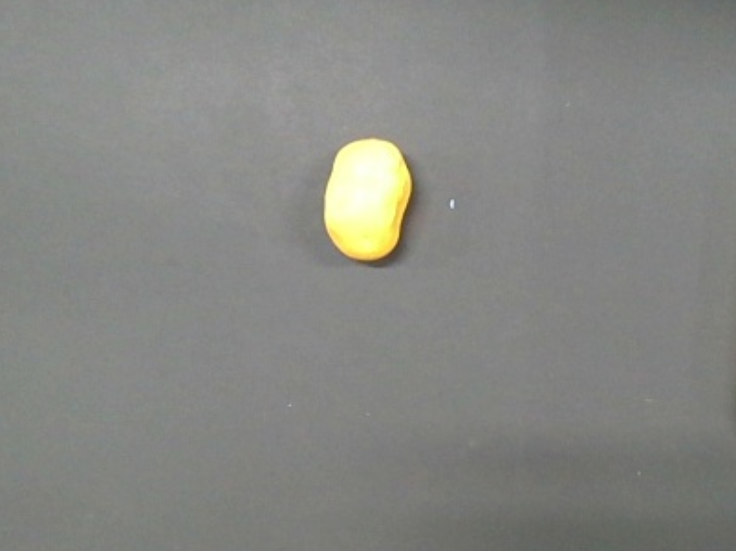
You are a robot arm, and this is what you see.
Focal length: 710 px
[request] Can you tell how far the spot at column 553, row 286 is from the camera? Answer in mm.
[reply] The camera is 584mm from the spot at column 553, row 286.
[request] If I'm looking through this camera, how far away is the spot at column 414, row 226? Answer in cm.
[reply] Maybe 59.5cm.
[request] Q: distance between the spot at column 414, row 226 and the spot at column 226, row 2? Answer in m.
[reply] That's roughly 0.233m.
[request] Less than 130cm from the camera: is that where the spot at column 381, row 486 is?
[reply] Yes
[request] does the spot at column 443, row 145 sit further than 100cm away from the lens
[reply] No
